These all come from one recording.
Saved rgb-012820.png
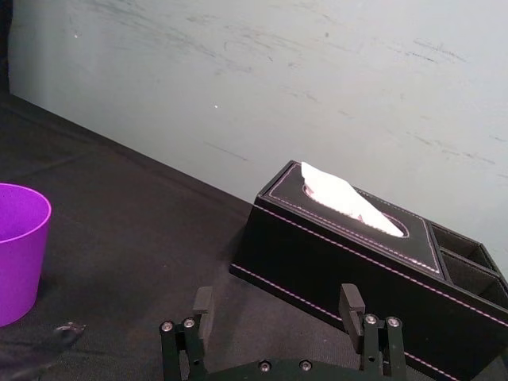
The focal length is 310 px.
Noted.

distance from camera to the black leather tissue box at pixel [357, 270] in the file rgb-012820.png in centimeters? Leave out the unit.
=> 27.0
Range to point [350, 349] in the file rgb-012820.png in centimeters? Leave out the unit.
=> 28.5
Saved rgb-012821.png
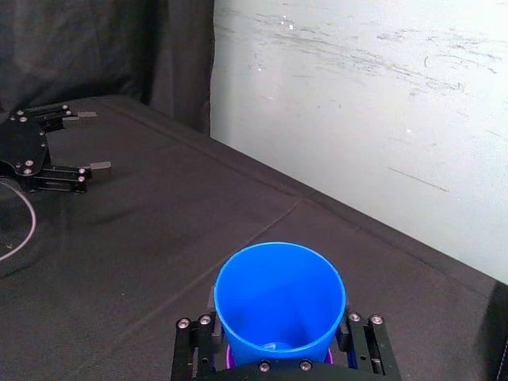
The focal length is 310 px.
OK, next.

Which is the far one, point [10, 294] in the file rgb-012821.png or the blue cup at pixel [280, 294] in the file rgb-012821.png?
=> point [10, 294] in the file rgb-012821.png
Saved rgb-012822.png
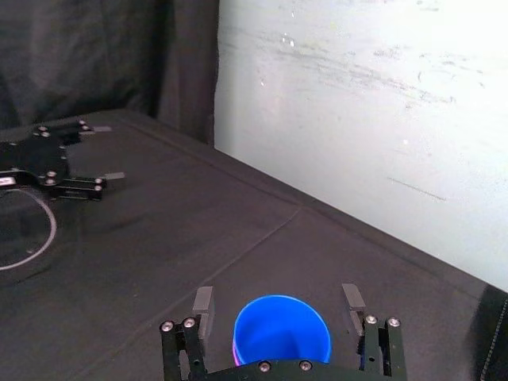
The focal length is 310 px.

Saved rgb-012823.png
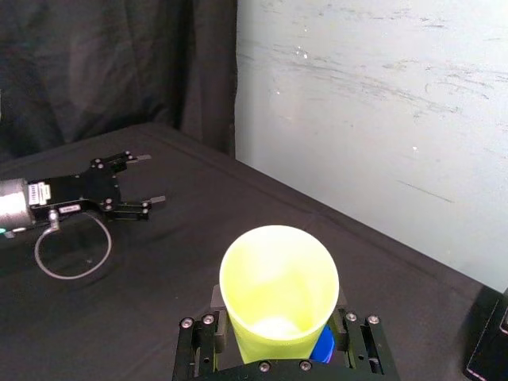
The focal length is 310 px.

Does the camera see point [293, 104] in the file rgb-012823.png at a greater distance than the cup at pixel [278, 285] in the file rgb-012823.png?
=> Yes.
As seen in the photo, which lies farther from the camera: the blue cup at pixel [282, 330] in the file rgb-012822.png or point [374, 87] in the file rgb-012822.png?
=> point [374, 87] in the file rgb-012822.png
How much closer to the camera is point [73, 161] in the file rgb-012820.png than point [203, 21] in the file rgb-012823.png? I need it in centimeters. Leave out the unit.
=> 37.3
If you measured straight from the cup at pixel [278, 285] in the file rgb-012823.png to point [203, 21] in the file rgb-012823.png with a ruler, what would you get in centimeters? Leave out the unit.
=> 78.7
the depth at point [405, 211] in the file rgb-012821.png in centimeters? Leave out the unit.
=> 67.5
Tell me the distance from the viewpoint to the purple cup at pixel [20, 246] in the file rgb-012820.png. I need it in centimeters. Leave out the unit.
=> 17.8
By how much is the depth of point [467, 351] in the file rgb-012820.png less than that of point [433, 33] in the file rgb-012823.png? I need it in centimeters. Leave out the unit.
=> 30.8
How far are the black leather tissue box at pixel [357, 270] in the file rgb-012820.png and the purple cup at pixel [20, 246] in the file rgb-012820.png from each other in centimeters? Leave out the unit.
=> 24.4
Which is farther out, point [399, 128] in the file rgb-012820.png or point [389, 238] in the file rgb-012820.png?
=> point [399, 128] in the file rgb-012820.png
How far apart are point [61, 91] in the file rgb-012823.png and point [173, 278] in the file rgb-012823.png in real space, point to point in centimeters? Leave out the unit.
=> 55.3
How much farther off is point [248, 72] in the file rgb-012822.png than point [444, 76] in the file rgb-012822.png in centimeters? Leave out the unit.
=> 30.9
